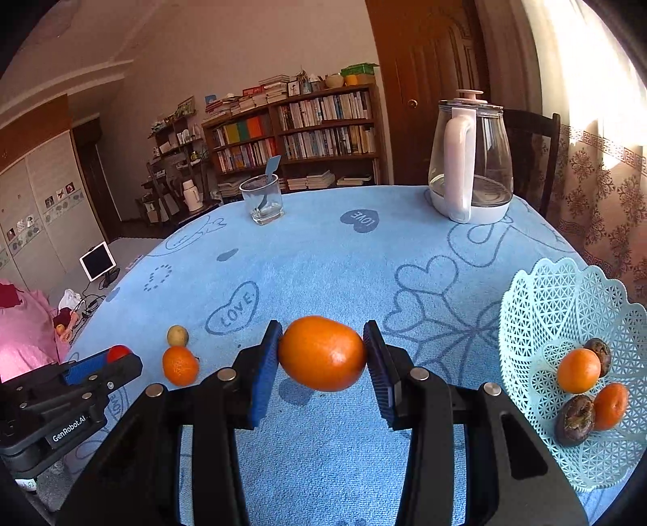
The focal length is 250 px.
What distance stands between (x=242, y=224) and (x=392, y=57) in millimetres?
1801

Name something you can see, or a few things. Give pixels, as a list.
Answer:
- pale lattice basket [566, 299]

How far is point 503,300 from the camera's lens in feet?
0.461

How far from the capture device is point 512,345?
14.6 centimetres

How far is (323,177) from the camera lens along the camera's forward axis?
1.906m

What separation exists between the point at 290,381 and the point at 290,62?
2170 millimetres

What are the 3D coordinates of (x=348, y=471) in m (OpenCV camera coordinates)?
(0.018, 0.136, 0.121)

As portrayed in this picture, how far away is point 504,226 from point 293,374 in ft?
1.245

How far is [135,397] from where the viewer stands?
7.02 inches

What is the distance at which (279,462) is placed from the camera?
0.133 metres

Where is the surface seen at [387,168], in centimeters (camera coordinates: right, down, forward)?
(52.4, -76.0, 180.1)

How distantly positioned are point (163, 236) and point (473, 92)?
3147mm

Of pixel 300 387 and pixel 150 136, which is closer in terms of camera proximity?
pixel 300 387

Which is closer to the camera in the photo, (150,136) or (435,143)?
(435,143)

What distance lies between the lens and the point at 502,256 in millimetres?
255

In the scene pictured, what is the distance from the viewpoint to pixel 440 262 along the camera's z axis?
0.270 m

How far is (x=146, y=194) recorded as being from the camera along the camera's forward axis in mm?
3052
